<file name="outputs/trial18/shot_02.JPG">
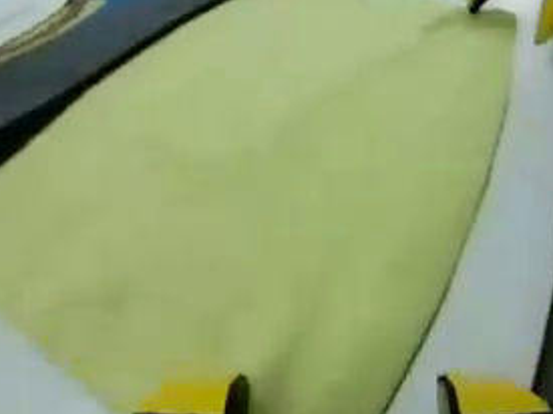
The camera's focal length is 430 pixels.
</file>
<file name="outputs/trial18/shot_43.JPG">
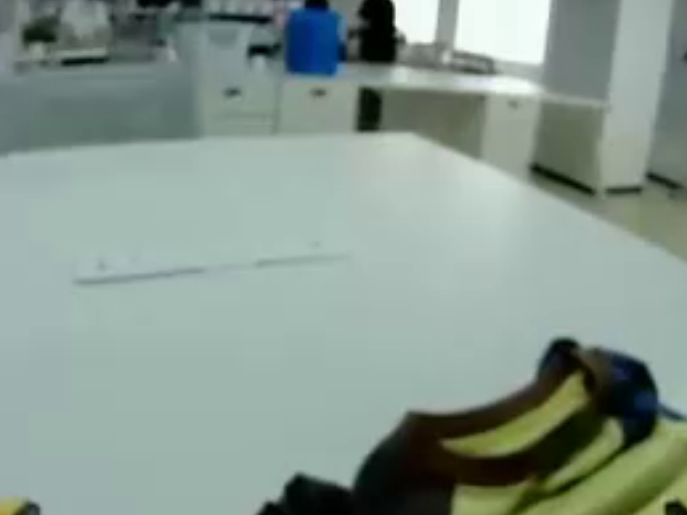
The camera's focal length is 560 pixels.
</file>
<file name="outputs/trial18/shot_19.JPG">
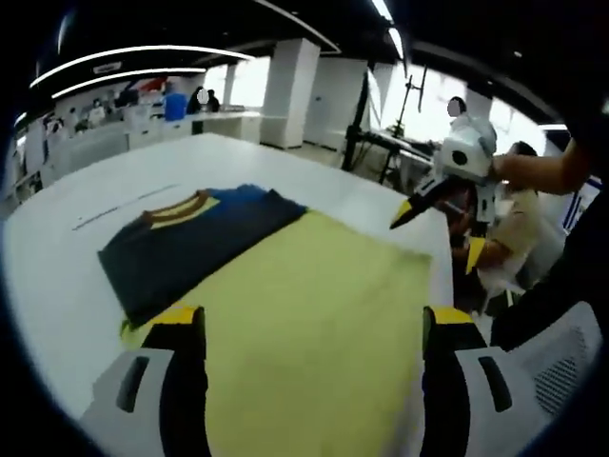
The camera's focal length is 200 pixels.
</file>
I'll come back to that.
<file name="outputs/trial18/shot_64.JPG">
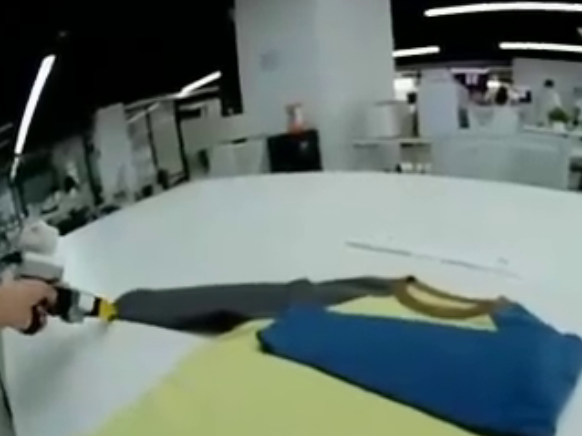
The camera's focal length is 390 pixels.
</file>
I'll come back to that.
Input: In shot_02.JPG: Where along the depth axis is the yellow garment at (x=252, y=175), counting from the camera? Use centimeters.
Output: 19cm
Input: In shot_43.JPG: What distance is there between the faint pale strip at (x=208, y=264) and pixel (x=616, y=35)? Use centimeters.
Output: 410cm
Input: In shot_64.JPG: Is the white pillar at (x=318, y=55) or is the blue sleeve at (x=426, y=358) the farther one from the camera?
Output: the white pillar
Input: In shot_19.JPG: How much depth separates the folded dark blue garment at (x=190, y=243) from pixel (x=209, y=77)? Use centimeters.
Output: 425cm
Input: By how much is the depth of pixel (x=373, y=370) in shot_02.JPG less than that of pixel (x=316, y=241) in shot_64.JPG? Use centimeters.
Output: 56cm
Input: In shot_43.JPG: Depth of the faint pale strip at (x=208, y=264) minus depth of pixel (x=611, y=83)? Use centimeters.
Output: -319cm
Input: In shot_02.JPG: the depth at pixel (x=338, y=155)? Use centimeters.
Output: 20cm
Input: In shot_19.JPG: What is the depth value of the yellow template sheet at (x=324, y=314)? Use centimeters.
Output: 19cm
